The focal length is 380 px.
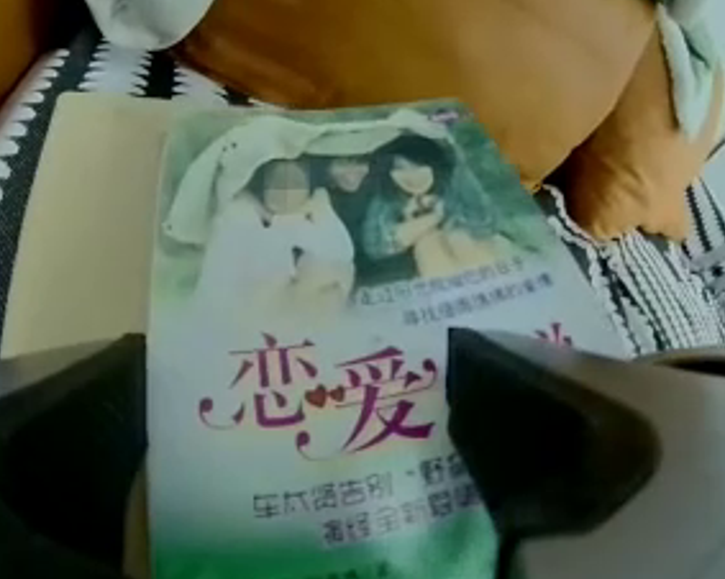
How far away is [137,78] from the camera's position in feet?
0.743

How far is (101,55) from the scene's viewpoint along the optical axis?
0.217 meters

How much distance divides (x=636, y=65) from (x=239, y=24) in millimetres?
502

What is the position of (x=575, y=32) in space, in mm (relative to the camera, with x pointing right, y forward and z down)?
(219, 305, -228)

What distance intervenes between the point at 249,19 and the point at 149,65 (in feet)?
0.303

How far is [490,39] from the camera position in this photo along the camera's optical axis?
287 millimetres

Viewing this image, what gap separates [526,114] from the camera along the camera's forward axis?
0.364m

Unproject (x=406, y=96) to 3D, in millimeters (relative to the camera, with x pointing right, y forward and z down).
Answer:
(44, 323, -170)

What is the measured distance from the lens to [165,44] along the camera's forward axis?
21.1cm

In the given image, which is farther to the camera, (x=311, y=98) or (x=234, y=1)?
(x=311, y=98)

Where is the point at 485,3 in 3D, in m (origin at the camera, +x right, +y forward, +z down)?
(0.112, 0.260, -0.224)

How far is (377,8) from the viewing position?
0.826 ft

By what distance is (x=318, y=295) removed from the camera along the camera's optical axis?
5.32 inches

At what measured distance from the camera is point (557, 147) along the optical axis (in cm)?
42.8

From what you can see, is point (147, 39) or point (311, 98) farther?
point (311, 98)

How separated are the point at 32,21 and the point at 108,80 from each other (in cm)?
6.8

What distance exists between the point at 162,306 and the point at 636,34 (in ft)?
1.747

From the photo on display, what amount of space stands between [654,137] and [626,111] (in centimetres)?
6.9

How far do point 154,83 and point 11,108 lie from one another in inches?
4.23

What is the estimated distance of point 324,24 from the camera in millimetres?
256
